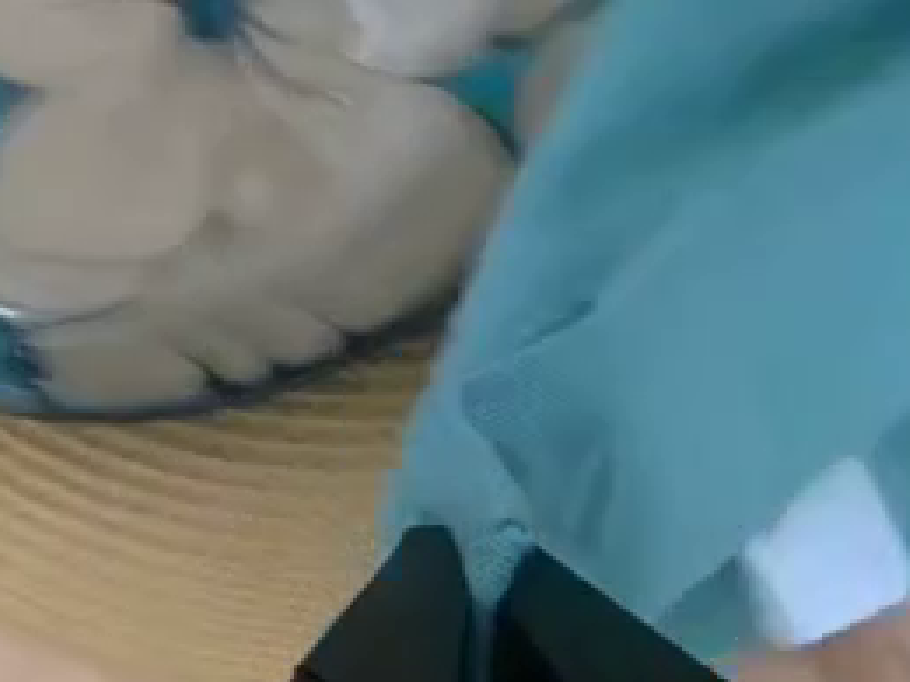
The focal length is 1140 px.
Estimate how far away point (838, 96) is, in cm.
18.2
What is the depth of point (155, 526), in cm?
22.7
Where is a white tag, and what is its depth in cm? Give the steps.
Position in the image: (838, 547)
Edge pixels: (749, 590), (895, 521)
Size in pixels = sqrt((895 - 749)^2 + (590 - 521)^2) = 161 px
Physical size ≈ 2.9 cm
Depth = focal length * physical size / size in pixels = 1140 * 2.9 / 161 = 20.5 cm
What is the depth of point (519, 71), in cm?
20.3
